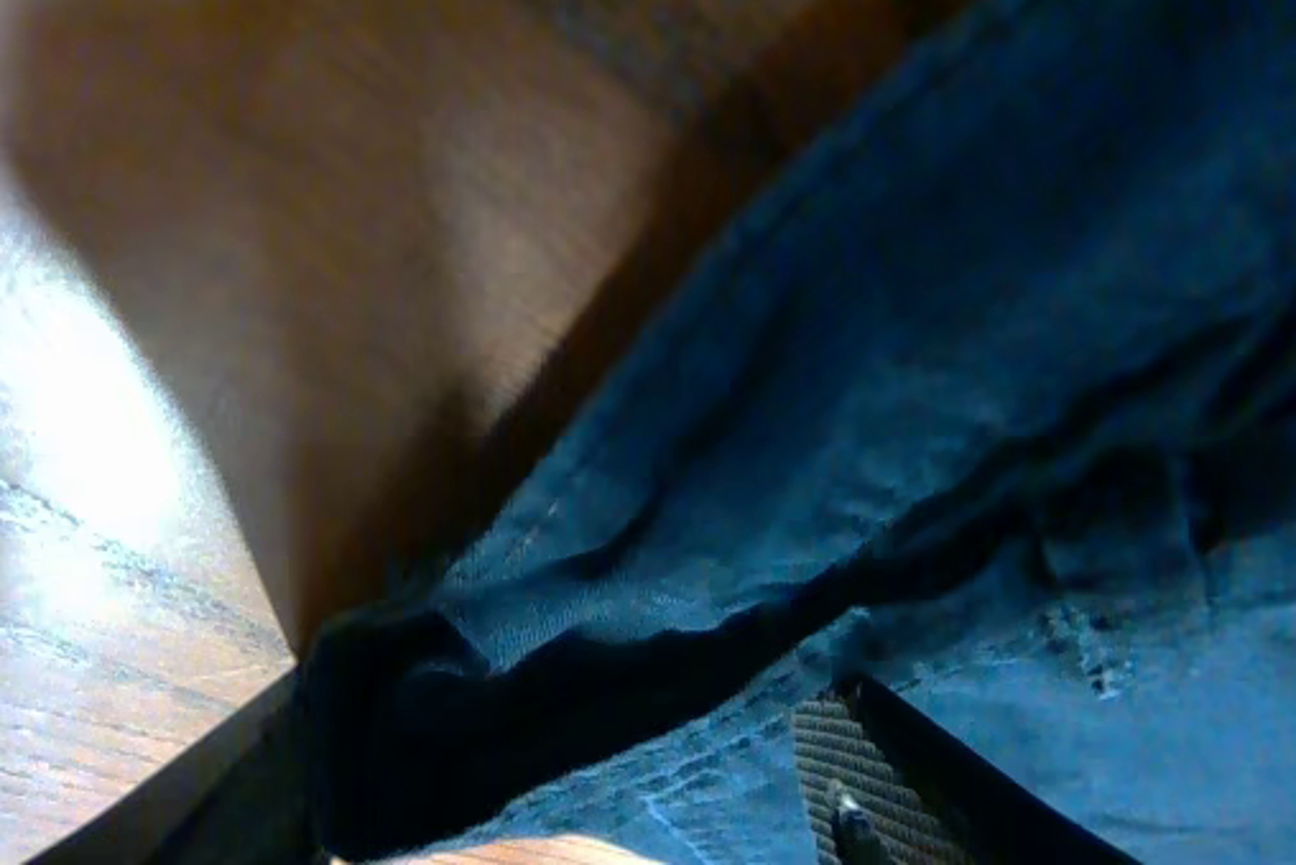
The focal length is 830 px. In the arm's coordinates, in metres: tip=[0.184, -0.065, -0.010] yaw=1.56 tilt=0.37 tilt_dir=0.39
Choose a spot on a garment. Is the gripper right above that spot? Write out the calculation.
Garment: pixel (965, 458)
Going straight down, the gripper lands at: (564, 700)
Gap right in the picture ≈ 0.037 m
Gap up in the picture ≈ 0.036 m
Picture right, in the arm's axes = (cos(yaw), sin(yaw)) = (cos(1.56), sin(1.56)) = (0.011, 1.000)
Picture up, in the arm's axes = (-sin(yaw), cos(yaw)) = (-1.000, 0.011)
Move = gap right * picture right + gap up * picture up = 0.037 * (0.011, 1.000) + 0.036 * (-1.000, 0.011) = (-0.036, 0.037) m
Goal = tip + move = (0.184, -0.065) + (-0.036, 0.037) = (0.148, -0.028) m
Length of the move = sqrt((-0.036)^2 + 0.037^2) = 0.052 m
Lined up (within 0.02 m)? 0.052 >= 0.02, so no
